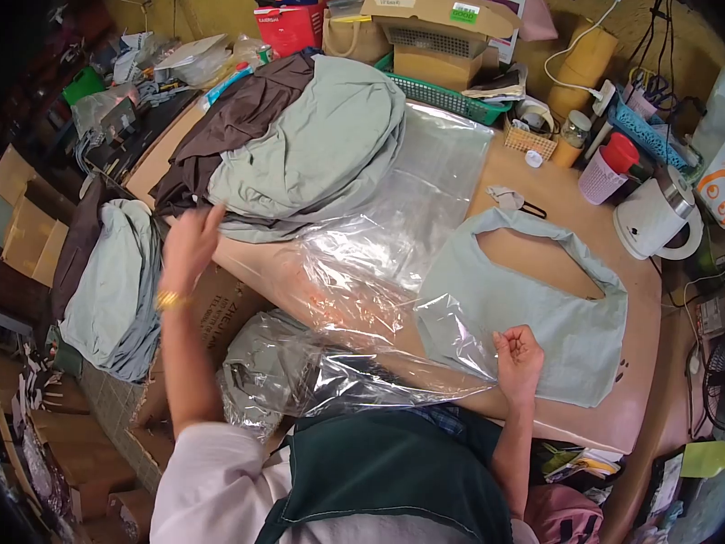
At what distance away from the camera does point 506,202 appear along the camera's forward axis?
0.460 meters

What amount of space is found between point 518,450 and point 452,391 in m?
0.143

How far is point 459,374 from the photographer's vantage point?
1.194ft

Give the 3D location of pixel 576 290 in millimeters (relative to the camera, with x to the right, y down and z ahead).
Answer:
(469, 40, 477)

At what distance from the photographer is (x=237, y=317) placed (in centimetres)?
90.8

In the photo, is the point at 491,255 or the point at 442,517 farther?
the point at 491,255

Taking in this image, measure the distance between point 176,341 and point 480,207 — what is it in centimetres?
52.3

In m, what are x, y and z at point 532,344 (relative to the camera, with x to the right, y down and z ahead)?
(0.231, 0.097, 0.318)

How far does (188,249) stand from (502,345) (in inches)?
16.36

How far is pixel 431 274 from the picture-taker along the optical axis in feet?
1.321

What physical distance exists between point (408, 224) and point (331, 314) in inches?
7.77

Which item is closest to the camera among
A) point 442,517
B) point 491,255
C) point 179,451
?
point 442,517

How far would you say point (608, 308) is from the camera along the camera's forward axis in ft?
1.121

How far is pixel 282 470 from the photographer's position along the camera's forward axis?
20.5 cm

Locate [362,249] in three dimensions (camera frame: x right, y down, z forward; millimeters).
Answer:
(-1, -37, 453)

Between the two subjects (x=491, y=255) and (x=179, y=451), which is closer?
(x=179, y=451)

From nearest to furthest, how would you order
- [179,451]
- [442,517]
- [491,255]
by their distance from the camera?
[442,517] < [179,451] < [491,255]

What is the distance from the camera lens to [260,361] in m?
0.858

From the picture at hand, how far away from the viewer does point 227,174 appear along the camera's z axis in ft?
1.404

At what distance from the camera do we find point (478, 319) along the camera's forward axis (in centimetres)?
38.3

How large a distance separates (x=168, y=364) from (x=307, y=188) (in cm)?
32.2

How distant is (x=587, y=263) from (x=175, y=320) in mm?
632
